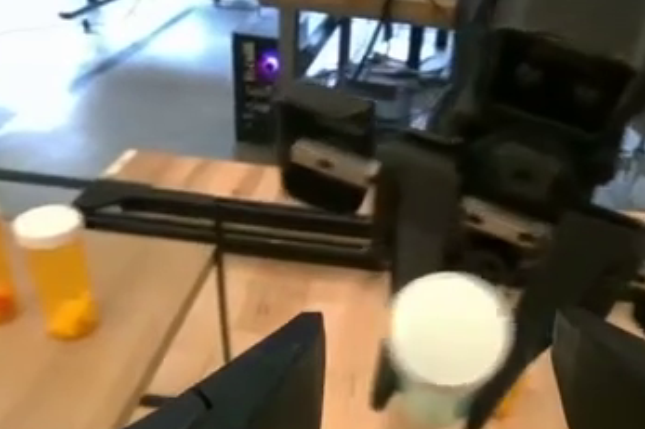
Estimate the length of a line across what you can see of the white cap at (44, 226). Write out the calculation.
Actual span: about 2.9 cm
Opposite edges: (12, 226), (82, 226)
Span in pixels = 82 - 12 = 70 px
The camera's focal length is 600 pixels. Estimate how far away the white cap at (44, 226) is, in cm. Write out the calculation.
Distance from the camera = focal length * actual span / span in pixels = 600 * 2.9 / 70 = 24.9 cm
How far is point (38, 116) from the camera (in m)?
2.556
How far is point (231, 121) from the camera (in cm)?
268.4
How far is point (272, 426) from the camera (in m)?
0.072
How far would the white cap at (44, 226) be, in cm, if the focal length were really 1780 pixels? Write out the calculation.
Distance from the camera = focal length * actual span / span in pixels = 1780 * 2.9 / 70 = 73.7 cm
